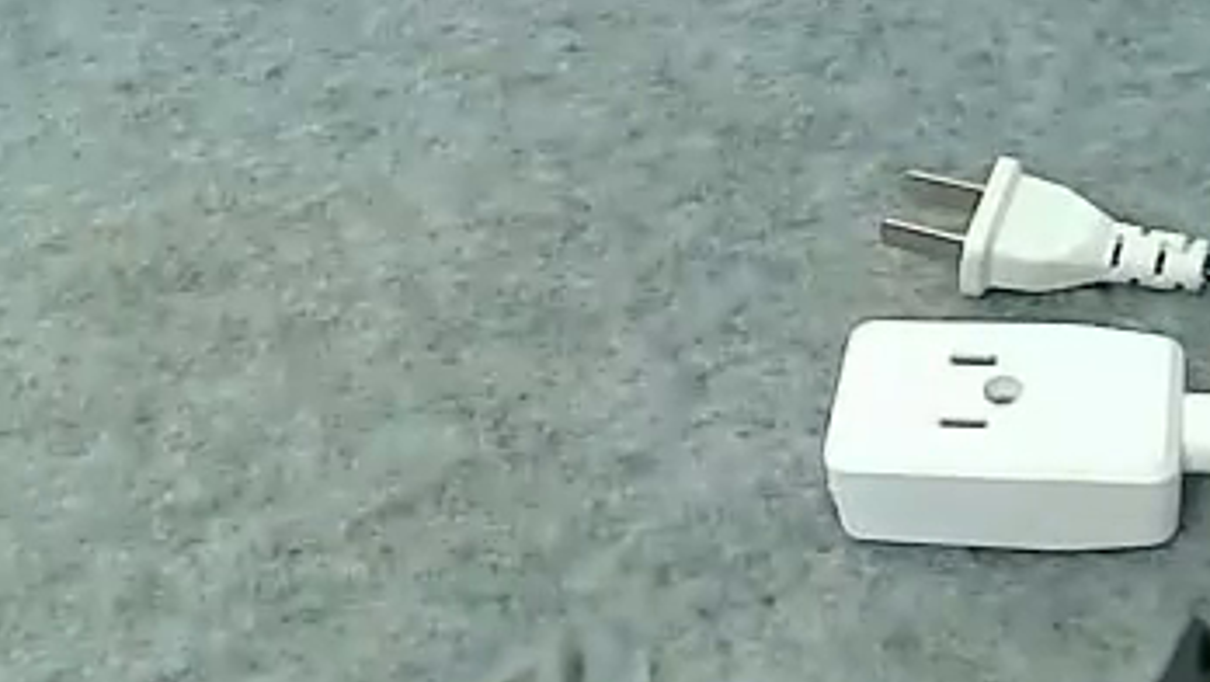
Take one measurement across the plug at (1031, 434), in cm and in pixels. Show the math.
True size ≈ 3.3 cm
Edges: (1027, 548), (1035, 326)
Apparent size = √((1035 - 1027)² + (548 - 326)²) = 222 px
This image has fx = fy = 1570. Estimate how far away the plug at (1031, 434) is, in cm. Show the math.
Depth = focal length · true size / apparent size = 1570 · 3.3 / 222 = 23.3 cm
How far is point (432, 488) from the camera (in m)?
0.264
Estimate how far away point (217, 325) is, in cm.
30.1
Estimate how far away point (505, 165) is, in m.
0.317
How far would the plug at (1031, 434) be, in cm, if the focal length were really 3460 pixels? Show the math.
Depth = focal length · true size / apparent size = 3460 · 3.3 / 222 = 51.4 cm
